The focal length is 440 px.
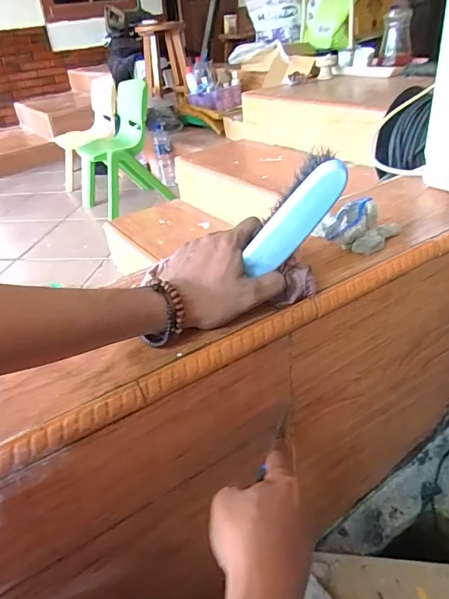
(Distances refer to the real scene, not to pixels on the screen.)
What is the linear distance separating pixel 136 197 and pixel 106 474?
6.518 feet

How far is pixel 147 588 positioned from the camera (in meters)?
0.482

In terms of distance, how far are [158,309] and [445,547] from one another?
717 millimetres

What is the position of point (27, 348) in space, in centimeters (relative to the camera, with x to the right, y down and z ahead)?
(-14.6, 3.7, 32.6)

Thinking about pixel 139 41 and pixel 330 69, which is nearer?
pixel 330 69

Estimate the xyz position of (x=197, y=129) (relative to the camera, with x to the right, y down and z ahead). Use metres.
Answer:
(-0.132, -0.834, 2.156)

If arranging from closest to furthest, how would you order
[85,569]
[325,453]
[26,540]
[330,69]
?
1. [26,540]
2. [85,569]
3. [325,453]
4. [330,69]

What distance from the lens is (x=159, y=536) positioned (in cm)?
46.5

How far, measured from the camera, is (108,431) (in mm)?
370

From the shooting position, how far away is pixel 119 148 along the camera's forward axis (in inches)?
74.32

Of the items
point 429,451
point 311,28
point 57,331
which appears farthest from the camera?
point 311,28

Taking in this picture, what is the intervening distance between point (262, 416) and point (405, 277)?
9.29 inches

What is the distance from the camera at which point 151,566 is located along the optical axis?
1.549ft

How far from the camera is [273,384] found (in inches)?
18.50

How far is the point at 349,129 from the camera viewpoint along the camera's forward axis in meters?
1.315

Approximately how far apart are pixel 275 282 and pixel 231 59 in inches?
77.67

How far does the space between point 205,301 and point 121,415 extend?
0.122 m

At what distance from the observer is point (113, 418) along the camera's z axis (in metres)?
0.367

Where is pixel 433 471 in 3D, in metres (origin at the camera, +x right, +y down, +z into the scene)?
(0.364, 0.298, 0.762)

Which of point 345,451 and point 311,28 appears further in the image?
point 311,28

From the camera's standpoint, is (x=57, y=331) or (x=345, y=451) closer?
(x=57, y=331)

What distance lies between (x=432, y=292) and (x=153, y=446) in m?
0.401

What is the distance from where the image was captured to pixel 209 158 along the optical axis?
1.521 meters
